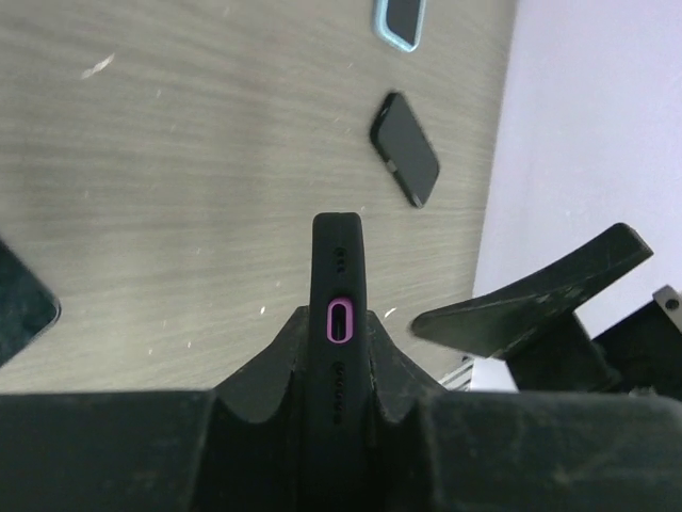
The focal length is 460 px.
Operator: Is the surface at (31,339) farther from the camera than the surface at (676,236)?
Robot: no
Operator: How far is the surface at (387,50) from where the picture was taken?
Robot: 51.8 cm
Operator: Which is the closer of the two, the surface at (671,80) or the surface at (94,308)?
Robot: the surface at (94,308)
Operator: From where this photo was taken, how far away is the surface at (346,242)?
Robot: 11.3 cm
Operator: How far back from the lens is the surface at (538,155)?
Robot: 79.8 cm
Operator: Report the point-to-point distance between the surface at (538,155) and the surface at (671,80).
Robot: 20.9 cm
